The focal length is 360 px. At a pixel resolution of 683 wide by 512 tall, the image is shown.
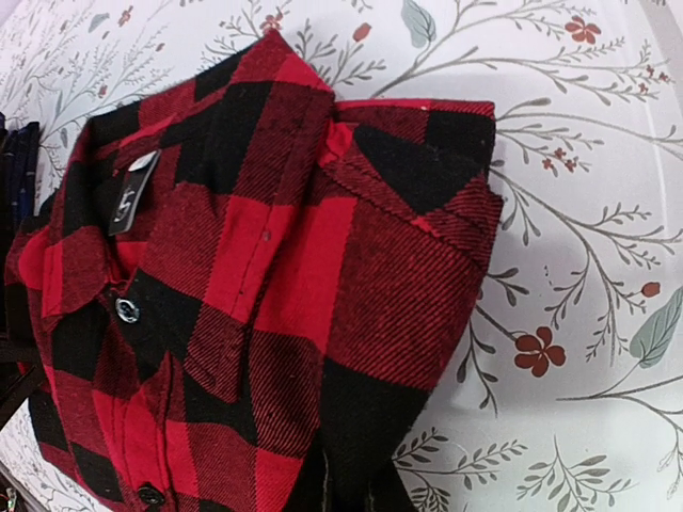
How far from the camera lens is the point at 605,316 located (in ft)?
0.34

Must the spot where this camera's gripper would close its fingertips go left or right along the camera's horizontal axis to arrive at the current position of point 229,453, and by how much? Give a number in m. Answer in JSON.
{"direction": "left", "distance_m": 0.038}

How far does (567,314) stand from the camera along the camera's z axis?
110mm

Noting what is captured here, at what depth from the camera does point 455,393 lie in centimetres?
12.3

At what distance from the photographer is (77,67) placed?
0.21 meters

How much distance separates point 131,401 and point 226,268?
0.261ft

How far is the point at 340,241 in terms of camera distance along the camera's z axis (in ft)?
0.28

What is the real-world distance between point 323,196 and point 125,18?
234 mm

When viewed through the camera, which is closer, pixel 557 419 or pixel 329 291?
pixel 329 291

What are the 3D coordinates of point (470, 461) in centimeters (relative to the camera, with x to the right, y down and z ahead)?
(4.9, 8.0, 12.0)

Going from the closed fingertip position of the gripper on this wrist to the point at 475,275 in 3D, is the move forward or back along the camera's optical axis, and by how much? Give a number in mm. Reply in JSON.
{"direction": "back", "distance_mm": 22}

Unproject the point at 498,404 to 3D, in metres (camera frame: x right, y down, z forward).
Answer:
(0.057, 0.055, 0.117)

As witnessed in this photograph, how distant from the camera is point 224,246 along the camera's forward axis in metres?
0.10

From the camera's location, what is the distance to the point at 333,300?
0.08 m

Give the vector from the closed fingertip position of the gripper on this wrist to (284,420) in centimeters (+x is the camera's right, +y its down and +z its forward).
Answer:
(-1.8, -0.6, 0.1)

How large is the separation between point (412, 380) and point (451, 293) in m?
0.02

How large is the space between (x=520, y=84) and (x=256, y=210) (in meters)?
0.10

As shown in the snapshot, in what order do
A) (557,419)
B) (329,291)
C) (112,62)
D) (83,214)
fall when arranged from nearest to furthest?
(329,291) < (557,419) < (83,214) < (112,62)

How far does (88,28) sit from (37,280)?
0.22 m

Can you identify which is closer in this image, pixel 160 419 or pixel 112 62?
pixel 160 419

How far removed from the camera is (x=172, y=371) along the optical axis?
0.385 ft

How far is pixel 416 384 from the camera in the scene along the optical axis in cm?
7.1

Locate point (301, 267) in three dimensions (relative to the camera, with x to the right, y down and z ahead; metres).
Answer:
(-0.011, 0.004, 0.098)

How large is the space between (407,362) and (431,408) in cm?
6.9

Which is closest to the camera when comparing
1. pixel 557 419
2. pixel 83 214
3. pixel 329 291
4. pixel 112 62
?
pixel 329 291

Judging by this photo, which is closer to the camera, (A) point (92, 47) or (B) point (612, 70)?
(B) point (612, 70)

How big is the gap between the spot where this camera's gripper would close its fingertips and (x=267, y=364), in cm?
3.2
